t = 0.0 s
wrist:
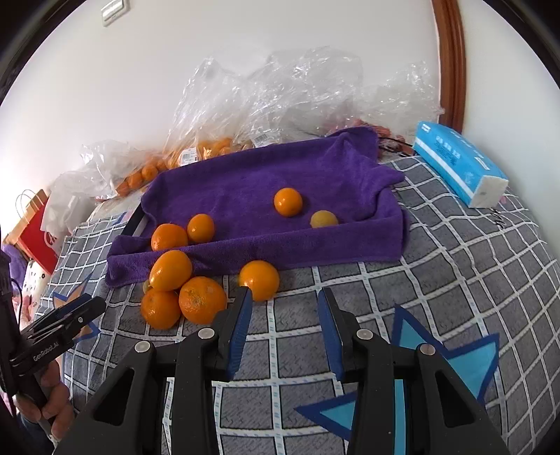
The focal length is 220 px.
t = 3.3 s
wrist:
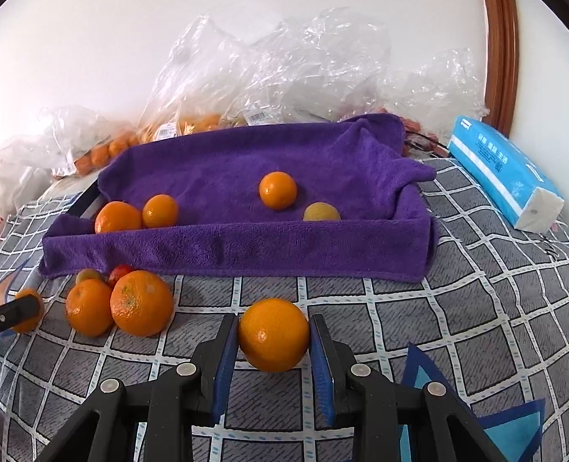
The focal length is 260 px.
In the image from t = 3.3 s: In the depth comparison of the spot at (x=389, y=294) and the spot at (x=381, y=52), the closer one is the spot at (x=389, y=294).
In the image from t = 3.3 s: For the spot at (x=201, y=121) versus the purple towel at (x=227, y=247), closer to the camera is the purple towel at (x=227, y=247).
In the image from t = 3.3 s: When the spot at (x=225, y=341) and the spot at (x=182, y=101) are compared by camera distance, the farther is the spot at (x=182, y=101).
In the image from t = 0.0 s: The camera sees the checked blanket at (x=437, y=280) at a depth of 15.1 centimetres.
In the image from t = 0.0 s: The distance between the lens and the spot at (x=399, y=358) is 6.5 centimetres.
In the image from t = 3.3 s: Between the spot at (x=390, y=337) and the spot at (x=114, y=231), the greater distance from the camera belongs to the spot at (x=114, y=231).
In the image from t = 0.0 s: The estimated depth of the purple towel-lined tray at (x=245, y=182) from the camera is 31.2 centimetres.
